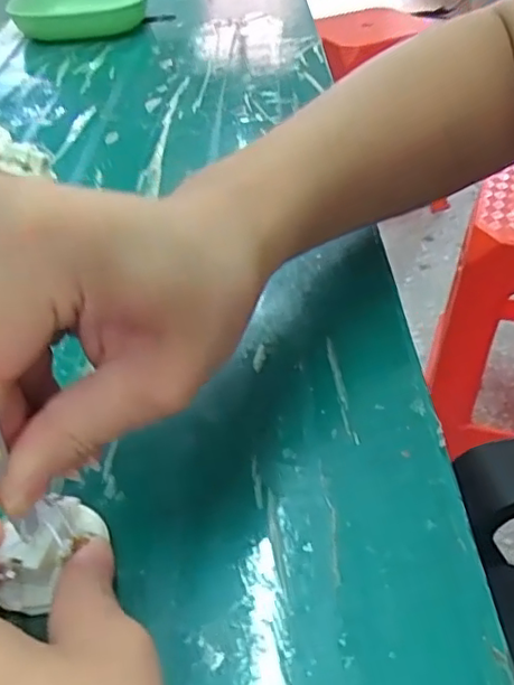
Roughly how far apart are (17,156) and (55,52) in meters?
0.318

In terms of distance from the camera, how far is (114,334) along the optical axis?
188 mm

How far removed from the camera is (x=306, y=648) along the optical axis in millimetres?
190

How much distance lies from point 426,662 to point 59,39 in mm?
675

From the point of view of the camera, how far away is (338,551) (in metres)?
0.212

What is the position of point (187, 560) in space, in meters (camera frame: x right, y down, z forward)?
(-0.023, 0.072, 0.216)

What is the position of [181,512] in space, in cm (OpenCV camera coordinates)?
(-2.6, 6.0, 23.0)

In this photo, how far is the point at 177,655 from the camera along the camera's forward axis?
19.1 cm

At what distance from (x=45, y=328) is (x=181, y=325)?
38mm

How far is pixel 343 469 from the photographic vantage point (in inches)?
9.31

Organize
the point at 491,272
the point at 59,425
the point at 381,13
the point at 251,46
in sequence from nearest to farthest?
the point at 59,425 → the point at 251,46 → the point at 491,272 → the point at 381,13

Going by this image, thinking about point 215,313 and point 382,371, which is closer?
point 215,313

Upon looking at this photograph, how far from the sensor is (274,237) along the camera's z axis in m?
0.221

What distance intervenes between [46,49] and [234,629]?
0.645 meters

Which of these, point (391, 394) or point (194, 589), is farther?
point (391, 394)

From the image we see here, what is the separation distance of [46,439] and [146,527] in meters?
0.057

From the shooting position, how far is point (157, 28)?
27.15 inches

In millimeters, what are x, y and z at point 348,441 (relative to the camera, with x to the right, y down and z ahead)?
(35, 38, 247)

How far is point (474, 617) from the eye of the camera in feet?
0.633

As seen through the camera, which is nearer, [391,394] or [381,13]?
[391,394]

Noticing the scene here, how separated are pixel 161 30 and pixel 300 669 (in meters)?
0.666

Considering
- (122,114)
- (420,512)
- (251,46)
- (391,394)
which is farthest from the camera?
(251,46)

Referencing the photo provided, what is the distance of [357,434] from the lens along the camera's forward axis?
0.818 ft
